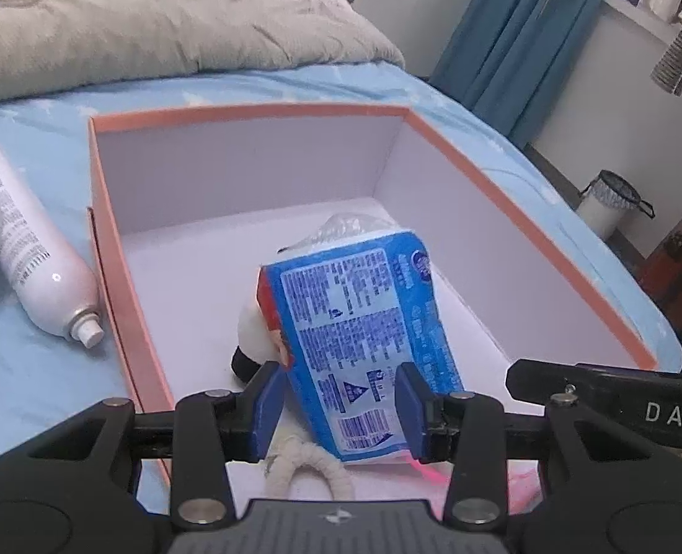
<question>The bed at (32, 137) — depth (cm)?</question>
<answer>40.4 centimetres</answer>
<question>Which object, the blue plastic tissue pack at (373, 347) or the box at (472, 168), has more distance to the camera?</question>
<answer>the box</answer>
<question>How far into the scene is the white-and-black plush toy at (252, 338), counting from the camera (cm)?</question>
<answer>28.3 centimetres</answer>
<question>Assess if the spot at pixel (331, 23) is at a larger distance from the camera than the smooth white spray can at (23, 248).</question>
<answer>yes</answer>
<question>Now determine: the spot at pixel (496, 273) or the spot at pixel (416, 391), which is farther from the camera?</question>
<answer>the spot at pixel (496, 273)</answer>
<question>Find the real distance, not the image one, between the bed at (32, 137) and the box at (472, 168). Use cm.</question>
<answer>45.5 centimetres</answer>
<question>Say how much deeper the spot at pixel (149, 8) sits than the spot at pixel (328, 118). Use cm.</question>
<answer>9.2 centimetres</answer>
